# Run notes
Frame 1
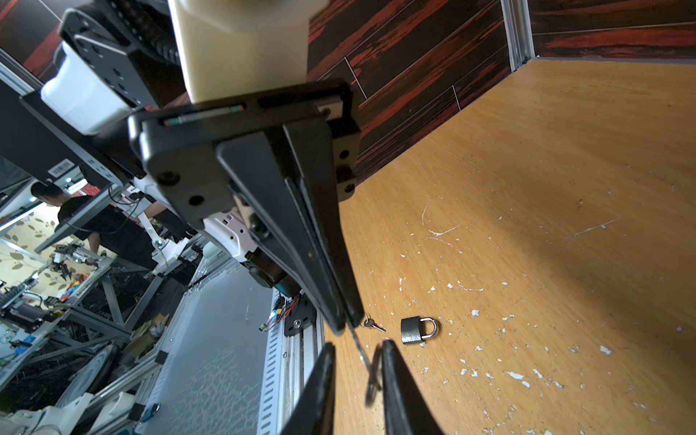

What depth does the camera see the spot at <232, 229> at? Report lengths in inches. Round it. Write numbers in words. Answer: Sixteen inches.
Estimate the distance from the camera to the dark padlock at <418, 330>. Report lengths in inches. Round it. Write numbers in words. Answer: Thirteen inches.
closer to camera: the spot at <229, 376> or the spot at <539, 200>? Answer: The spot at <539, 200>.
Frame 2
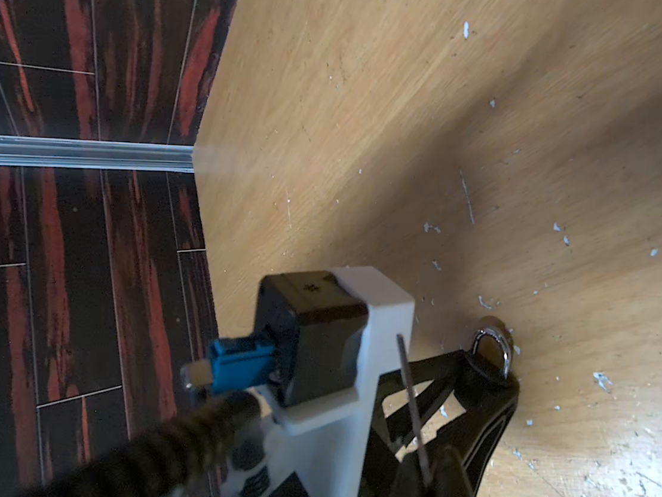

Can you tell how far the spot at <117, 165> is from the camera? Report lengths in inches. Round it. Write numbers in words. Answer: Thirty-seven inches.
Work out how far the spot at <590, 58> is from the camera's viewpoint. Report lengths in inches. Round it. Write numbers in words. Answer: Six inches.
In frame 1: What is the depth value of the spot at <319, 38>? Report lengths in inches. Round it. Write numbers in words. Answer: Twenty-three inches.
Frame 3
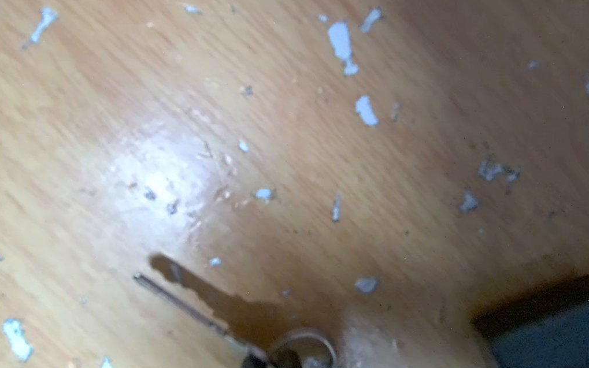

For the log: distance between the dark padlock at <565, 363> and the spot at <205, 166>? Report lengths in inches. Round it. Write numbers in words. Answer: Four inches.
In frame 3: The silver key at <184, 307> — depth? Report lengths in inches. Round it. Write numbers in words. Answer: Four inches.
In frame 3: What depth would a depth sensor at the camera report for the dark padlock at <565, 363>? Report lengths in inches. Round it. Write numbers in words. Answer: Four inches.
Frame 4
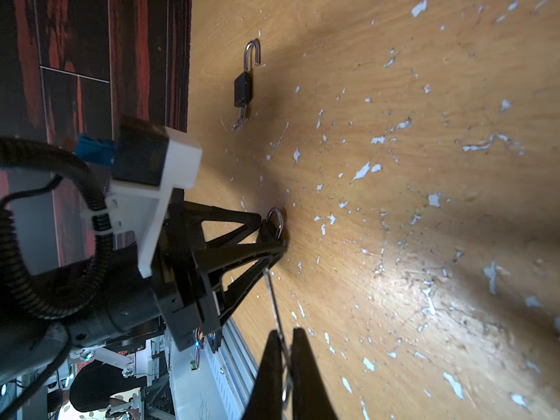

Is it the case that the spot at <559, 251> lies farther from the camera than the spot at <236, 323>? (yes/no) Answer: No.
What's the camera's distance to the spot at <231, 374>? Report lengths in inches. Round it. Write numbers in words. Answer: Thirteen inches.
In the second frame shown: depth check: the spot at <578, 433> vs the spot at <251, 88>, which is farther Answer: The spot at <251, 88>.
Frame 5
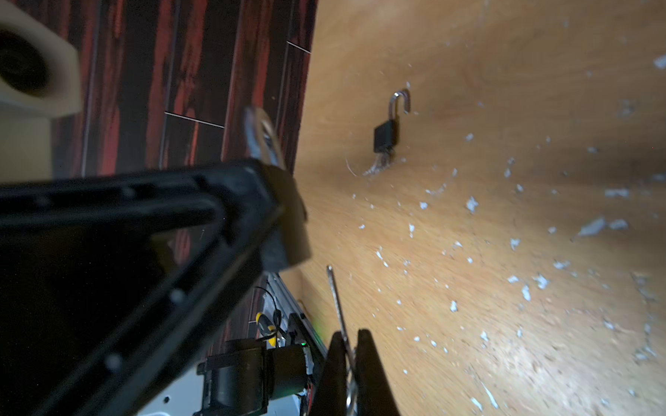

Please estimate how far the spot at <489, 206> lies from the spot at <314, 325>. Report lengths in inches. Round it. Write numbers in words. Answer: Thirteen inches.
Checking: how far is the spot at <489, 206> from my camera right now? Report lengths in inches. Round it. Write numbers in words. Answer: Seven inches.
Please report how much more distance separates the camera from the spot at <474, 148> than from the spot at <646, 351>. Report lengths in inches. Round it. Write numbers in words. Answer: Three inches.
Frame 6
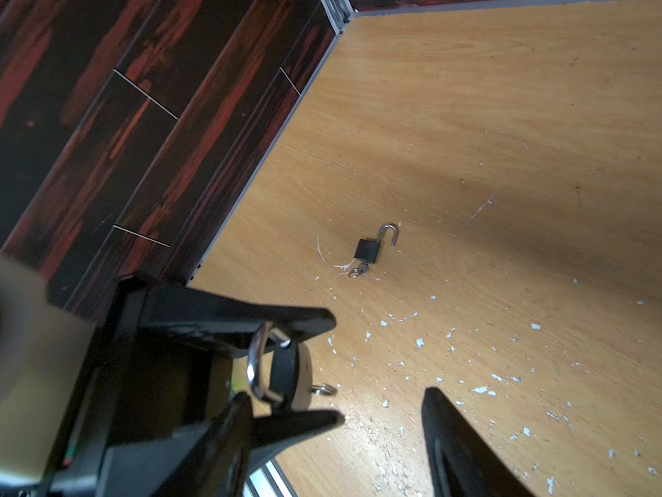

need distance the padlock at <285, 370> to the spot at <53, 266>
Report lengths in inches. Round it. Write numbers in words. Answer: Twenty-four inches.
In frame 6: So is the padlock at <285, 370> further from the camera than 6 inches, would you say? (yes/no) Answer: No.
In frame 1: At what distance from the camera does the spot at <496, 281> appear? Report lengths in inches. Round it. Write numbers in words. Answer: Thirteen inches.
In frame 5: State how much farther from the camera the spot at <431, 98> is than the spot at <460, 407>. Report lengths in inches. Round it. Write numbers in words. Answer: Two inches.
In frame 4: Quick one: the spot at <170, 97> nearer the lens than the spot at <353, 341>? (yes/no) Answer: No.
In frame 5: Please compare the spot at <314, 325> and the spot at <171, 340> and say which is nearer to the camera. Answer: The spot at <171, 340>.
